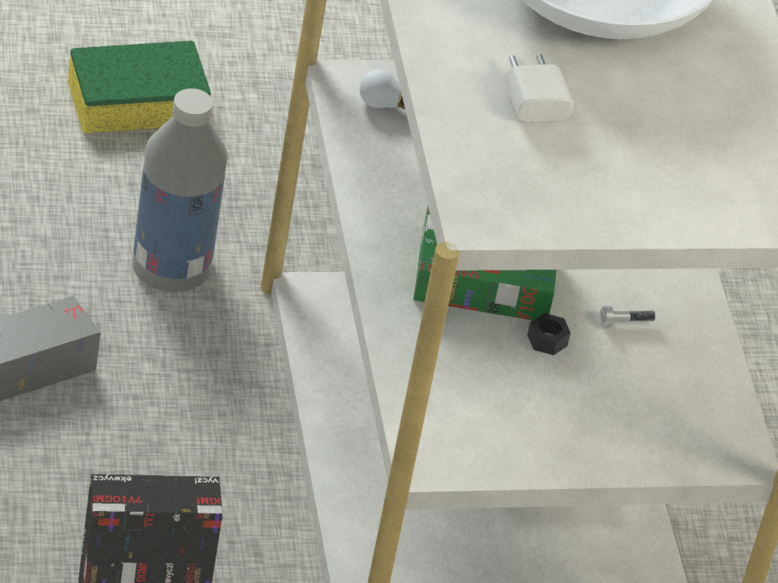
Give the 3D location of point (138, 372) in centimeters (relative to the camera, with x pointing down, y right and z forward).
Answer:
(6.4, -19.5, 276.4)

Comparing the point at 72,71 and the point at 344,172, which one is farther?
the point at 72,71

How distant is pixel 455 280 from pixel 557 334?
82mm

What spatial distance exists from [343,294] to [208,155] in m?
0.171

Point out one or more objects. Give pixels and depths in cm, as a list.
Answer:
- charger [538, 91]: 231.3 cm
- bolt [624, 316]: 251.6 cm

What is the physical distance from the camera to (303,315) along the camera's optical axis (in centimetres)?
281.1

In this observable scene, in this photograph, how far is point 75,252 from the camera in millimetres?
2852

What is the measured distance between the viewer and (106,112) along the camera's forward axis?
2.943 m

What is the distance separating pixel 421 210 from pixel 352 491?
239mm

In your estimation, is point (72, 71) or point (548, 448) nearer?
point (548, 448)

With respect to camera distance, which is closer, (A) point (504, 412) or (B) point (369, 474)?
(A) point (504, 412)

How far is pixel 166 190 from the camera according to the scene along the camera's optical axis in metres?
2.762

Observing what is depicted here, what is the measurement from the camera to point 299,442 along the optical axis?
107.51 inches

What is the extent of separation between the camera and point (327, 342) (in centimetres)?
279.2

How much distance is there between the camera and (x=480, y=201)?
225.9 cm

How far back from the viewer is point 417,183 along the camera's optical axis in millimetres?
2603

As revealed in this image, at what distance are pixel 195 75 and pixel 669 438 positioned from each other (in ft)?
2.273

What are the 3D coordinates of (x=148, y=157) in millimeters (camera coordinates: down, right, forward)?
(-105, -187, 2761)
